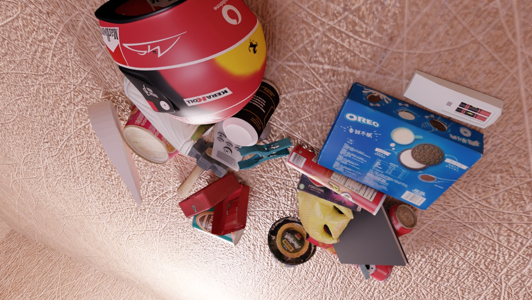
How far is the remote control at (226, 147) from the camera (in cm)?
83.7
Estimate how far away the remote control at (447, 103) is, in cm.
60.2
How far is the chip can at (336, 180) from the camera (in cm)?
81.1
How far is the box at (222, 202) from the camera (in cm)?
105.7
